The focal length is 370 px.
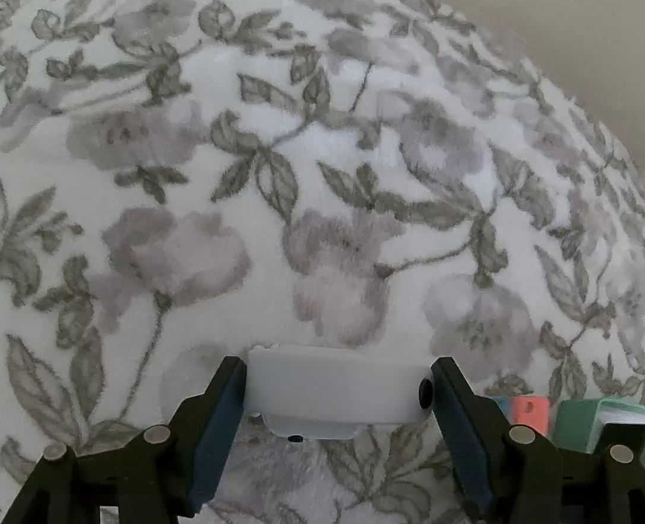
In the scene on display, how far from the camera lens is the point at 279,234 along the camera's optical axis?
0.534 ft

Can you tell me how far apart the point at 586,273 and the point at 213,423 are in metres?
0.247

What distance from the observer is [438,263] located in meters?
0.177

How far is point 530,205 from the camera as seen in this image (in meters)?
0.202

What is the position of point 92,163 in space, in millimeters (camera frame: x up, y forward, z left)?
(49, 148, 113)

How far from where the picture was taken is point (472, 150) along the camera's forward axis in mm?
197

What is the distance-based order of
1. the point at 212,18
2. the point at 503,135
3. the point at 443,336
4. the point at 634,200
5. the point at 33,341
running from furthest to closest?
1. the point at 634,200
2. the point at 503,135
3. the point at 212,18
4. the point at 443,336
5. the point at 33,341

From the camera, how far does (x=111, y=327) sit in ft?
0.434

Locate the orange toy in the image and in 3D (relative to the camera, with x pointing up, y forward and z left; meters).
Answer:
[530,412], at (-0.067, 0.134, -0.093)

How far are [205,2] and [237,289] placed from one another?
0.210 m

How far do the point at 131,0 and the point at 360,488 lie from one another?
1.109 ft

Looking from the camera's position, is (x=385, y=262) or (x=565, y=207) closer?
(x=385, y=262)

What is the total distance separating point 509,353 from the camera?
0.172 metres

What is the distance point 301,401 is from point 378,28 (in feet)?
0.835

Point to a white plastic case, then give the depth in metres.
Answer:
[334, 395], 0.095 metres

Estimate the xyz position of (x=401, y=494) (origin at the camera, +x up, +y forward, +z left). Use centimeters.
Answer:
(-10.6, 13.9, -3.5)

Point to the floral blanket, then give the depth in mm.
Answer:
(219, 161), 166 mm

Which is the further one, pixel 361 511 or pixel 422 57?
pixel 422 57

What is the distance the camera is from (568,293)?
0.641ft

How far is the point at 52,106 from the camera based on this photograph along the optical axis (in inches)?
6.04
